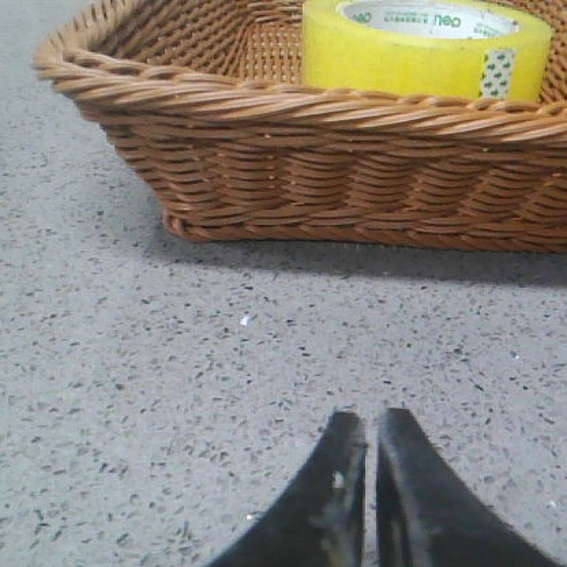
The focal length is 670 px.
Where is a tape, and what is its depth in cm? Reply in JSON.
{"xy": [424, 47], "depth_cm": 25.4}
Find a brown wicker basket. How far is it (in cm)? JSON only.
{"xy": [397, 151], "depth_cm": 20.7}
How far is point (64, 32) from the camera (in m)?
0.222
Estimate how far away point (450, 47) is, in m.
0.255
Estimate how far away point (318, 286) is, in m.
0.234
